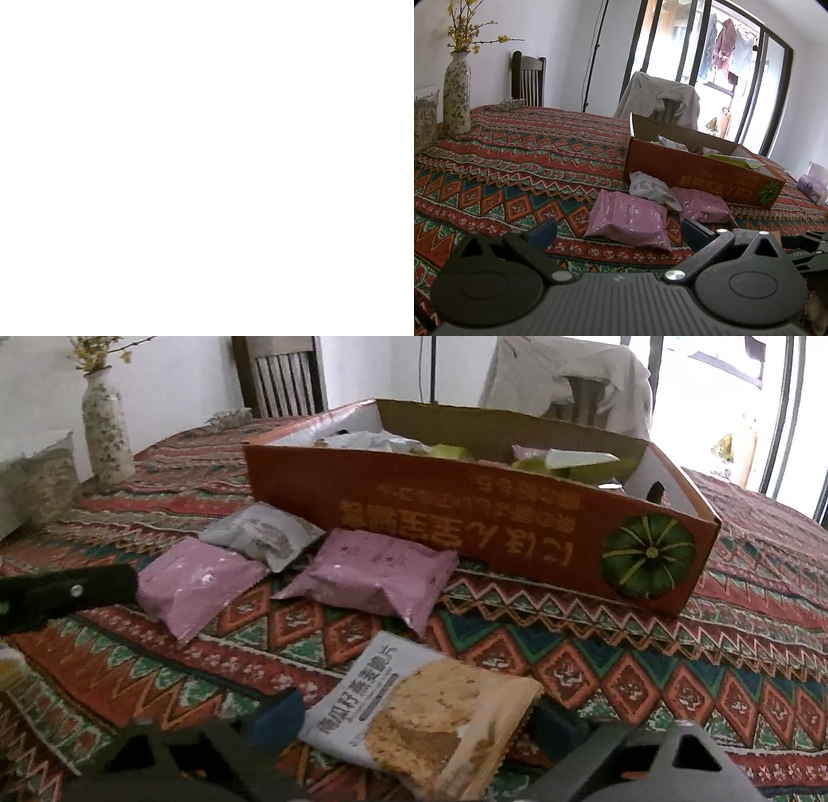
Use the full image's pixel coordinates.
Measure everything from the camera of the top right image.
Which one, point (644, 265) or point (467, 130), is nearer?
point (644, 265)

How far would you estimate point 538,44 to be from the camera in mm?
878

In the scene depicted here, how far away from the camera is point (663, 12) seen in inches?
63.91

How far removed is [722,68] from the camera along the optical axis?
9.002 ft

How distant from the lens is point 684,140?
48.6cm

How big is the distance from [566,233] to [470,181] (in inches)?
6.32

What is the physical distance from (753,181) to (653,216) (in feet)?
0.716

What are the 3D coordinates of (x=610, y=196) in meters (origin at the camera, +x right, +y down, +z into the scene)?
(-0.011, 0.028, 0.226)

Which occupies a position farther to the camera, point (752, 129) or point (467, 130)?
point (752, 129)

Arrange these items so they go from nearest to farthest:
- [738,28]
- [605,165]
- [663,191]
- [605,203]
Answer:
[605,203] → [663,191] → [605,165] → [738,28]

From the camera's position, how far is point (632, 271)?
15.8cm

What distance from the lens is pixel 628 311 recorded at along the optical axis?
0.043 m

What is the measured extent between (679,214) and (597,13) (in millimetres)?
2037

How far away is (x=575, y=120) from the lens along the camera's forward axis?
0.581 meters

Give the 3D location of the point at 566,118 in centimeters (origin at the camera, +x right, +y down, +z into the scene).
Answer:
(-16.7, -16.8, 57.2)

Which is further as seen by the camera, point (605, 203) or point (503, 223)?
point (605, 203)

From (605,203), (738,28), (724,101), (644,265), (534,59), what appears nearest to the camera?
(644,265)

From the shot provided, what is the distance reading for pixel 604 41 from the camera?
1.601 meters

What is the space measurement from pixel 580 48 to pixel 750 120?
7.509ft

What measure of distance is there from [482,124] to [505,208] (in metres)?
0.349

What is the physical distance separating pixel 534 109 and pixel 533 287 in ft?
2.271

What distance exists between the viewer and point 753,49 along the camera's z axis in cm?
219.5

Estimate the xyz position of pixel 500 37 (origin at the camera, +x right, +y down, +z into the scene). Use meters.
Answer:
(-0.318, -0.362, 0.347)
